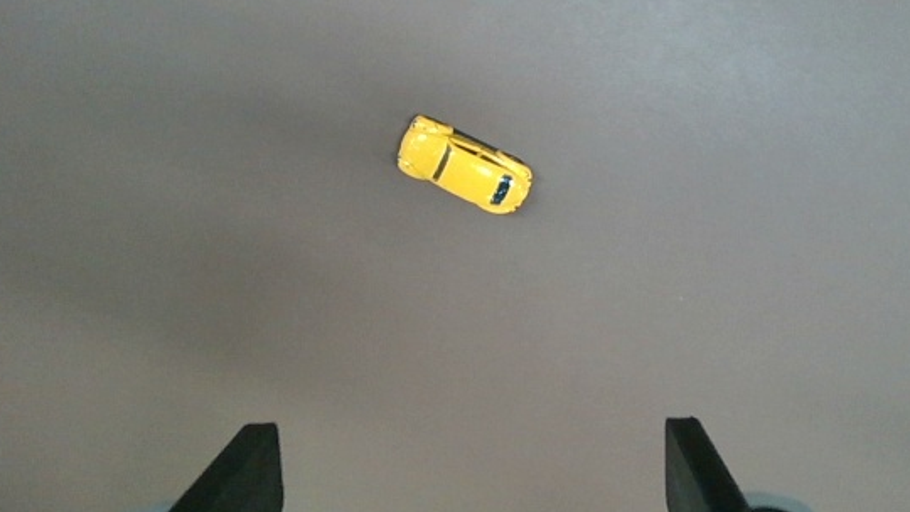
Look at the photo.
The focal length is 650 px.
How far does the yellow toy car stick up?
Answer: about 3.9cm
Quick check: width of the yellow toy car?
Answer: about 4.6cm
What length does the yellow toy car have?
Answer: about 10.4cm
